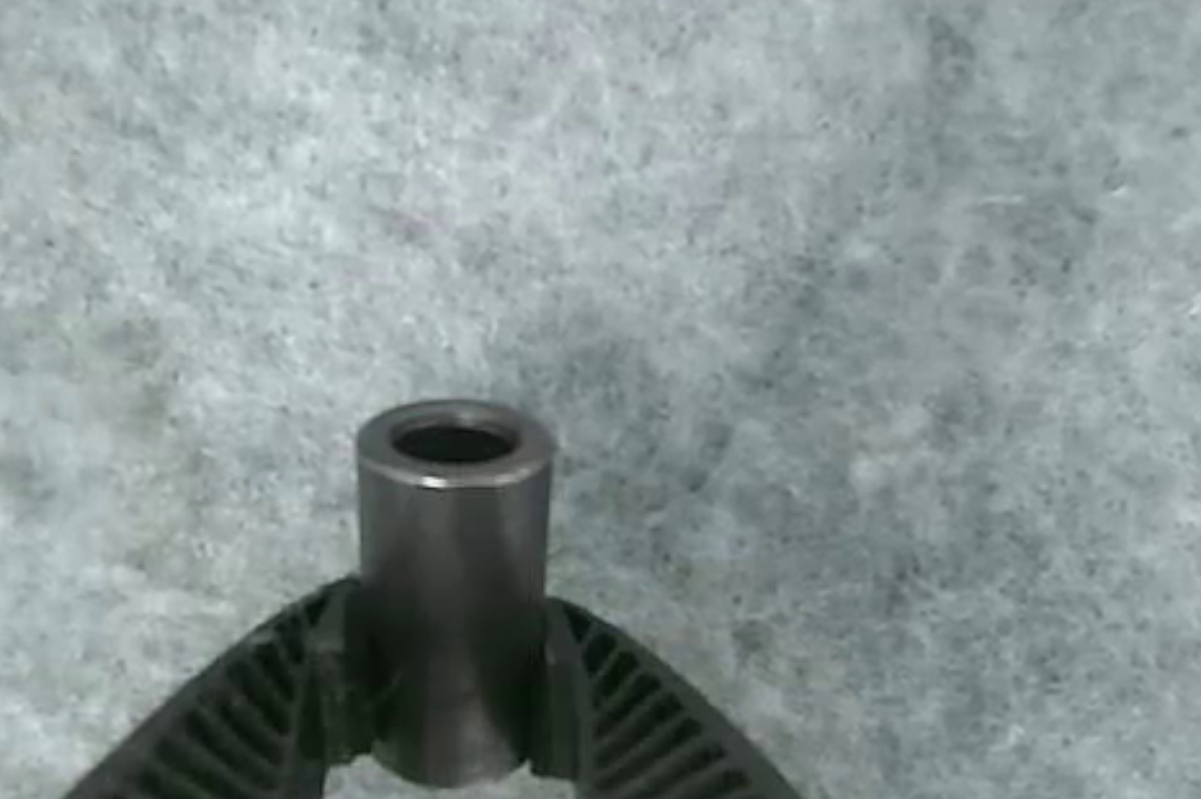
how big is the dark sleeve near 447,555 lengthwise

4.1 centimeters.

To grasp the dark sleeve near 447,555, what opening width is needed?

1.8 centimeters.

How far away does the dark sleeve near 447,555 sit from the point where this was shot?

11.2 centimeters.

